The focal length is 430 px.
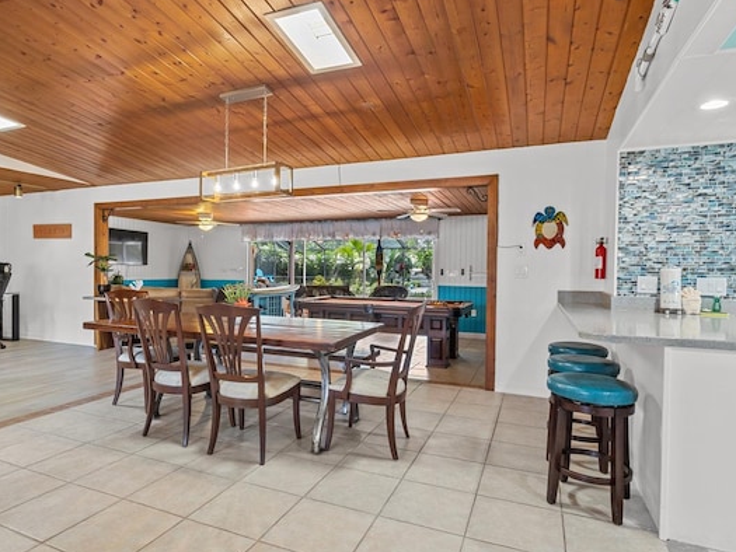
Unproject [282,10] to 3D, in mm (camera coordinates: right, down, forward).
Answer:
(-471, -1449, 2338)

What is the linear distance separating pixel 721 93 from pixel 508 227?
2.17 metres

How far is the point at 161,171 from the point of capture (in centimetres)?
552

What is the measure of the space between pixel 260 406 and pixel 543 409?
8.33 ft

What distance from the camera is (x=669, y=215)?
3273 mm

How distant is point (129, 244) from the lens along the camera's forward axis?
9.31 meters

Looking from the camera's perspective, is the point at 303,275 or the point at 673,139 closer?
the point at 673,139

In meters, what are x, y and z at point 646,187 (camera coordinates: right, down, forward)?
(2.07, -0.66, 3.33)

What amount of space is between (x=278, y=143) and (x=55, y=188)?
447 cm

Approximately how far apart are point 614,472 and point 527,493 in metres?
0.47

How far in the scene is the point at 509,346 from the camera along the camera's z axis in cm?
439

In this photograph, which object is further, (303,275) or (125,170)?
(303,275)

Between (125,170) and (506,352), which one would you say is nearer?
(506,352)

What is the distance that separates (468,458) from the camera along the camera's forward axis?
2.77 m

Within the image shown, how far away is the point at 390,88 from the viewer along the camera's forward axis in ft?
10.5

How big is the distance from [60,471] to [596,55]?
4075 millimetres

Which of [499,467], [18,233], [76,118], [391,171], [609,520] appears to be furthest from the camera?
[18,233]

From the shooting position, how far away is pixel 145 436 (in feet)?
9.70

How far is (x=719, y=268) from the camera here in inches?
124

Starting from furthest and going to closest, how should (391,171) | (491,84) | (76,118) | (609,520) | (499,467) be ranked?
1. (391,171)
2. (76,118)
3. (491,84)
4. (499,467)
5. (609,520)

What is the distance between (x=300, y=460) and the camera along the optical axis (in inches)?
105

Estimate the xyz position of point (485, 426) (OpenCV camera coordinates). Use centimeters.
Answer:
(90, 116, 338)

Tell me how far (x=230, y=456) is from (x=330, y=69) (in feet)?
8.67
